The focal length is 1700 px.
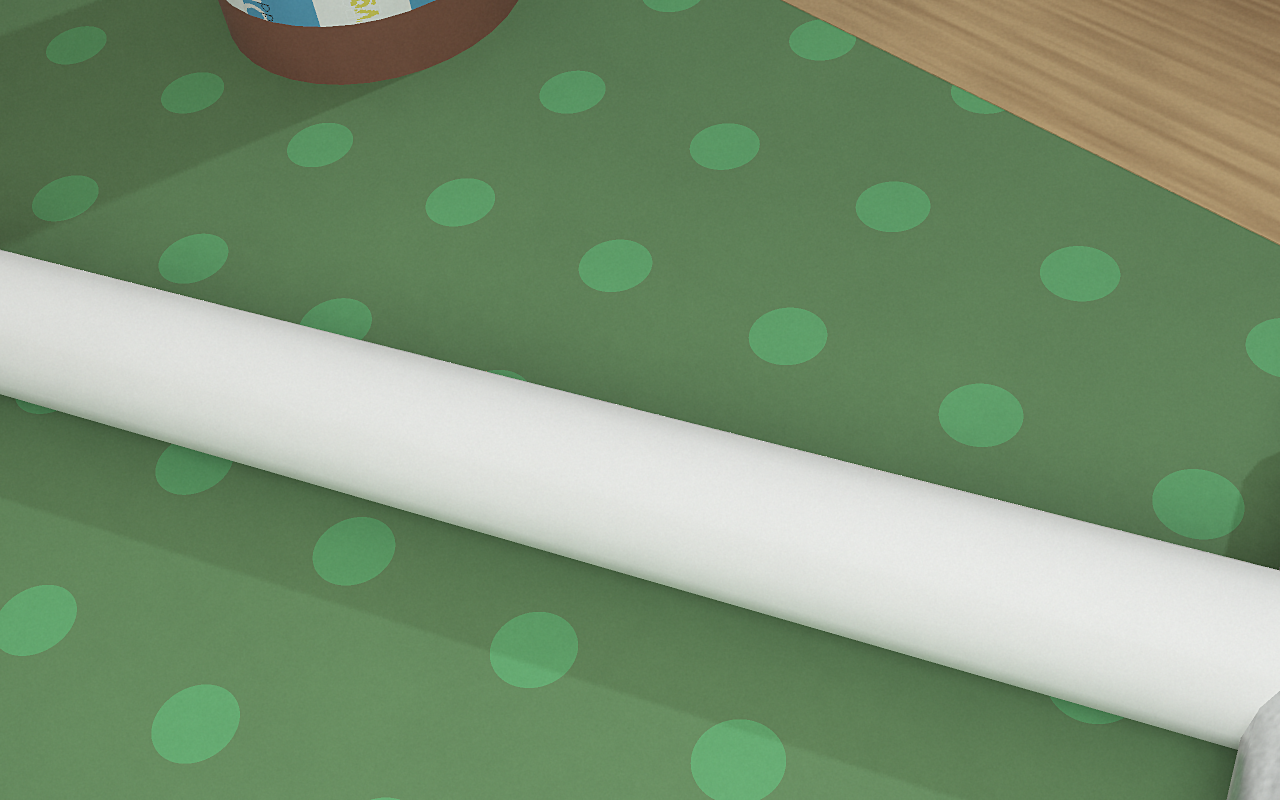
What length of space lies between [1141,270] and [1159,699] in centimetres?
9.7

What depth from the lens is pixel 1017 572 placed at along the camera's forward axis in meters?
0.229

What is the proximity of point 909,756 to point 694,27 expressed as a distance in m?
0.175

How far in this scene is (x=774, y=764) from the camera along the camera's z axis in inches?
9.52

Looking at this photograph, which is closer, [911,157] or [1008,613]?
[1008,613]

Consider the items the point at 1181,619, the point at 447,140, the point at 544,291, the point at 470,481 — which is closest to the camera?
the point at 1181,619

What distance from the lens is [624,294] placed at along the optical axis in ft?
1.008

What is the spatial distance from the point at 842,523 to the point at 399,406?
0.235 feet

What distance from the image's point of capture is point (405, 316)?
31.0cm

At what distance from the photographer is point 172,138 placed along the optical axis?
352 millimetres

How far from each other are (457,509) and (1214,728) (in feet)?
0.371

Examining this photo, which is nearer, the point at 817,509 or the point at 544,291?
the point at 817,509

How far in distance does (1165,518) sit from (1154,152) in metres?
0.084

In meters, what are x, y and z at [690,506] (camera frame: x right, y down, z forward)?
(0.007, 0.015, 0.244)

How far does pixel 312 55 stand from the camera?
0.353 m

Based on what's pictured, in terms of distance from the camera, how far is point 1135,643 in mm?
223

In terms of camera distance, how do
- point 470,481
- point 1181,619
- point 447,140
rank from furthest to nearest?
point 447,140 → point 470,481 → point 1181,619

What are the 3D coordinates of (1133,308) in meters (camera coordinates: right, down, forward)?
(0.084, -0.016, 0.290)

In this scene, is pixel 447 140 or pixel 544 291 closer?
pixel 544 291

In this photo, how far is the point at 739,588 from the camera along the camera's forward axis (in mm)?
245

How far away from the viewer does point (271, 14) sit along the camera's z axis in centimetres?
34.8

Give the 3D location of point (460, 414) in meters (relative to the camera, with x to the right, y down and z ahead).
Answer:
(-0.027, 0.002, 0.259)

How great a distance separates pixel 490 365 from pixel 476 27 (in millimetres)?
94
